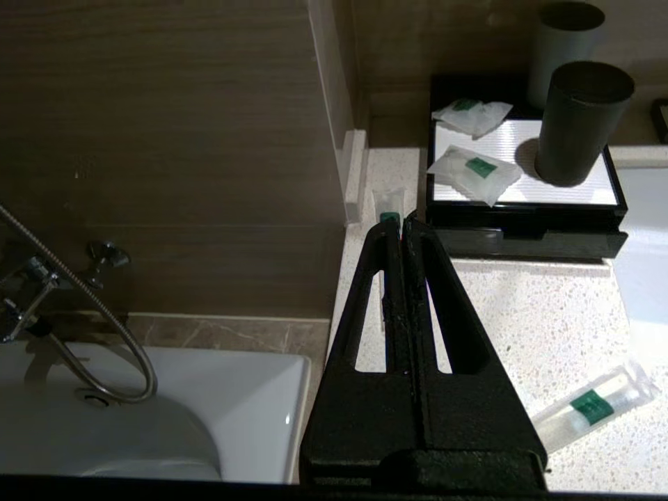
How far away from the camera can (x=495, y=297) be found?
1.615 ft

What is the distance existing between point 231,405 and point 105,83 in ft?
1.57

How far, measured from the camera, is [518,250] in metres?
0.50

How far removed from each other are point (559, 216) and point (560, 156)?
6.5cm

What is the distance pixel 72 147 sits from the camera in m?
0.54

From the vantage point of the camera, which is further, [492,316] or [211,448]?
[211,448]

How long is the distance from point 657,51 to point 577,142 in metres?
0.30

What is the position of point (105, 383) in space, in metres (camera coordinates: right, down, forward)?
(-0.391, 0.229, 0.793)

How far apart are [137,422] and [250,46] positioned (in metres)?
0.72

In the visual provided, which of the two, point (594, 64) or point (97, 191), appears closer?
point (594, 64)

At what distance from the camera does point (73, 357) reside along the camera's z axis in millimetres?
772

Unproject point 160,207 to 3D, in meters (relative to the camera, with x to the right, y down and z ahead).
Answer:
(-0.230, -0.058, 0.614)

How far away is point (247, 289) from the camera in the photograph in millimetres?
757

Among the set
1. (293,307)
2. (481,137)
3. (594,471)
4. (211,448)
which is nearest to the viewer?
(594,471)

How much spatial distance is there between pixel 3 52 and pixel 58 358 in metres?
0.56

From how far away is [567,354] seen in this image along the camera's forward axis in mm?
438

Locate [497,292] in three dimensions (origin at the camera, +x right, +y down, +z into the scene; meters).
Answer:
(0.184, 0.047, 0.495)

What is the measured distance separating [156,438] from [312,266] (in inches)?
18.54

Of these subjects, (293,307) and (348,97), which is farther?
(293,307)

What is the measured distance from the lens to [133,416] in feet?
2.72

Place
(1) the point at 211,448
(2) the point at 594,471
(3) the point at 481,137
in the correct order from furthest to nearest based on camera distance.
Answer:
(1) the point at 211,448
(3) the point at 481,137
(2) the point at 594,471

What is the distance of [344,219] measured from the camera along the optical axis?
582mm

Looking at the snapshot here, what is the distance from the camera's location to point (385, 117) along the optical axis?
72.4cm
